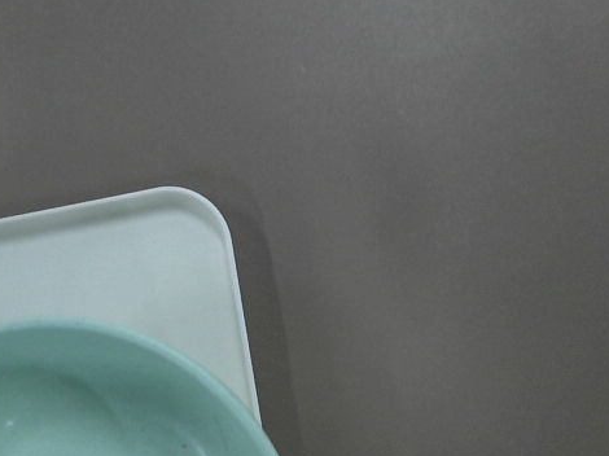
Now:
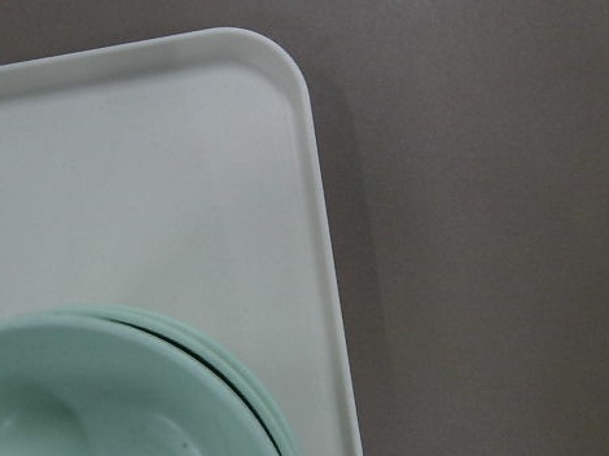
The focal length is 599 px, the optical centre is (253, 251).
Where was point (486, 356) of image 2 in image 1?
[373, 430]
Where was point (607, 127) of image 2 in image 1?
[461, 250]
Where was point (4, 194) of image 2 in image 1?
[12, 312]
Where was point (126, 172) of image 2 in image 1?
[99, 293]
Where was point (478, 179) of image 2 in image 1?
[363, 292]
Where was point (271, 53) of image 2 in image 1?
[200, 204]
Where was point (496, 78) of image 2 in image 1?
[375, 213]
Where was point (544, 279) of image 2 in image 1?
[415, 369]
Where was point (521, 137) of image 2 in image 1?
[395, 259]
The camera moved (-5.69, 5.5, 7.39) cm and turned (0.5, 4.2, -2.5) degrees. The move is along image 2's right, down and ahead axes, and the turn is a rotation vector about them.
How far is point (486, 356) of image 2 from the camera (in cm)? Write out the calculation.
Same point in image 1: (373, 430)
Lens distortion: small
Without the rotation = (373, 430) rotated by (-0.5, -4.2, 2.5) degrees = (320, 438)
Disparity in x = 320 − 486 = -166 px
Pixels from centre = 320 − 253 = 67 px
Depth = (focal length × move right − pixels from centre × move ahead) ÷ disparity = (599 × (-5.69) − 67 × 7.39) ÷ (-166) = (-3408.31 − 495.13) ÷ (-166) = -3903.44 ÷ (-166) = 23.5 cm
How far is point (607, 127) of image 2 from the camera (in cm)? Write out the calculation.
Same point in image 1: (461, 250)
Lens distortion: small
Without the rotation = (461, 250) rotated by (-0.5, -4.2, 2.5) degrees = (413, 263)
Disparity in x = 413 − 607 = -194 px
Pixels from centre = 413 − 253 = 160 px
Depth = (focal length × move right − pixels from centre × move ahead) ÷ disparity = (599 × (-5.69) − 160 × 7.39) ÷ (-194) = (-3408.31 − 1182.4) ÷ (-194) = -4590.71 ÷ (-194) = 23.7 cm
